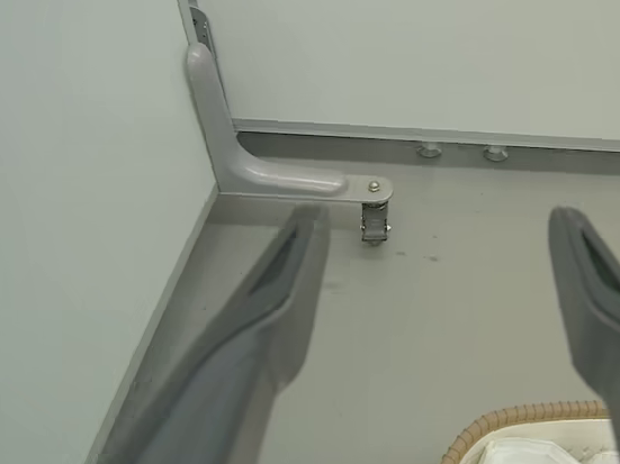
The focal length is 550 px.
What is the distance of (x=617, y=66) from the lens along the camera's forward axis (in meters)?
0.616

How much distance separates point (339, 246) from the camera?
0.703 metres

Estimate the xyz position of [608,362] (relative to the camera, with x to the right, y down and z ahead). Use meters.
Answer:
(0.045, 0.020, 0.078)

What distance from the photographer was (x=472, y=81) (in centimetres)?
66.8

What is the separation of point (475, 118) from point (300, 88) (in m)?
0.233

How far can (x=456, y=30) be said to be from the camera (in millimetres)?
622

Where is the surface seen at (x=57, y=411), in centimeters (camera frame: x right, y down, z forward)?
(-16.9, 12.3, 42.5)

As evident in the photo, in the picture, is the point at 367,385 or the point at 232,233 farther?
the point at 232,233

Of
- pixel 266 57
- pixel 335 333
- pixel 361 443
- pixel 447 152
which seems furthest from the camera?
pixel 447 152

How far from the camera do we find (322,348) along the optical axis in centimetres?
60.6

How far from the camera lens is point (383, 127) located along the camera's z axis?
0.744 metres

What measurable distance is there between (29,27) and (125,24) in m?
0.112

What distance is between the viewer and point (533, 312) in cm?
60.8

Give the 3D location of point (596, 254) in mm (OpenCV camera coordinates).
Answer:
(49, 4, 88)

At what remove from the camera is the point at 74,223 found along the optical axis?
0.423 m

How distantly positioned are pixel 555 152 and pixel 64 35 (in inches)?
26.84

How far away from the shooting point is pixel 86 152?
42.6 cm

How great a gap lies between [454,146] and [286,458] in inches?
20.15

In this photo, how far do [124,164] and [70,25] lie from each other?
0.121 meters

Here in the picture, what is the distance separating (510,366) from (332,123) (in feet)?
1.283

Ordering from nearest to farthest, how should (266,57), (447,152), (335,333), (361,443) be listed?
(361,443) < (335,333) < (266,57) < (447,152)

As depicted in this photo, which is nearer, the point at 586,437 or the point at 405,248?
the point at 586,437

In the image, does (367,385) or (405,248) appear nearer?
(367,385)
